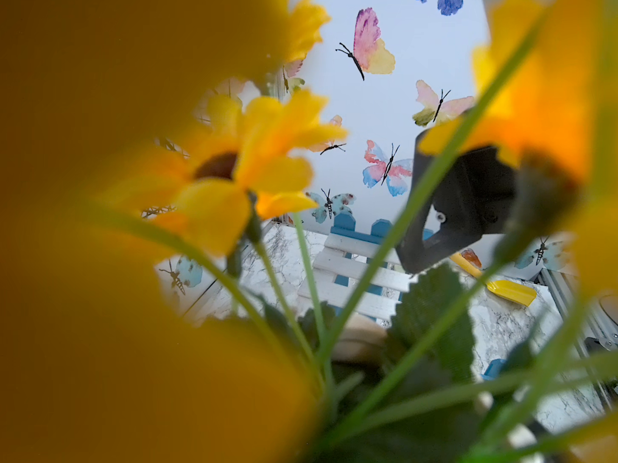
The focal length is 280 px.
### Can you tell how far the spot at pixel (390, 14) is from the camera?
0.564 meters from the camera.

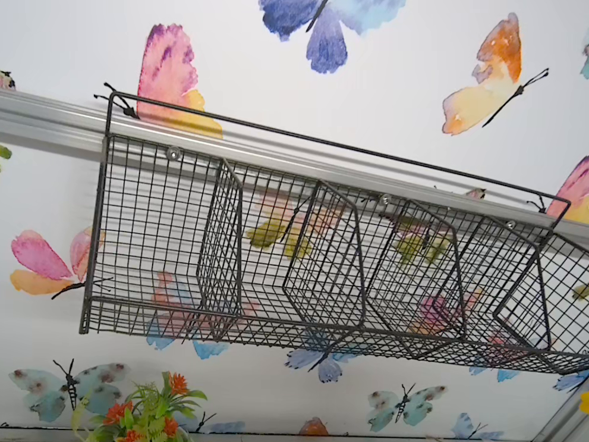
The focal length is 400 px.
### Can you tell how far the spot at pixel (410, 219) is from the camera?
0.536 meters from the camera.

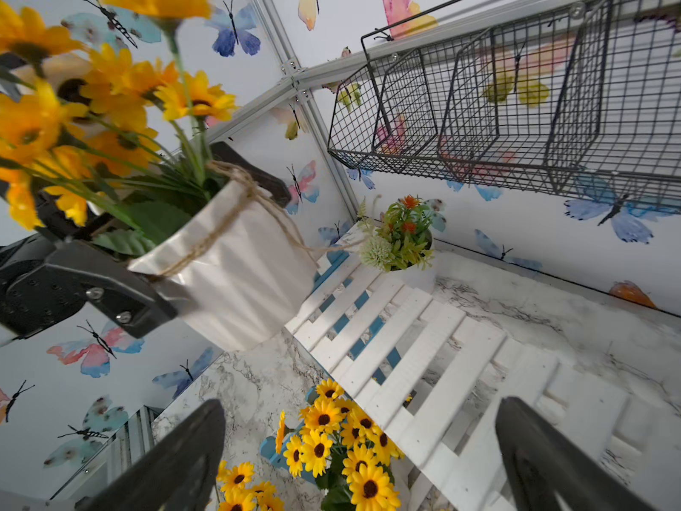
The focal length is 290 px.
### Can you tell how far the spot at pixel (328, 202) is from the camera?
0.857 meters from the camera.

